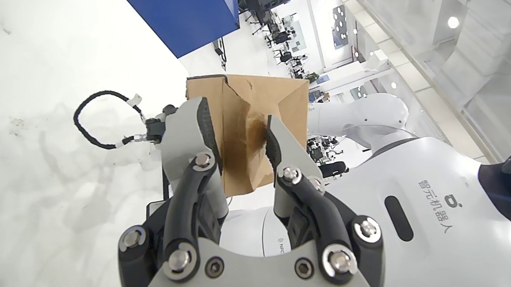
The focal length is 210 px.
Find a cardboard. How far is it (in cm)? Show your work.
Location: (241, 103)
Edge pixels: (247, 76), (247, 192)
Span in the image = 192 - 76 = 116 px
Actual span ≈ 7.6 cm
Depth = focal length × actual span / span in the image = 210 × 7.6 / 116 = 13.8 cm
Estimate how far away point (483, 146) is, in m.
3.778
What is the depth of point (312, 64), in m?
6.839
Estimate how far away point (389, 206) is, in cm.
34.5
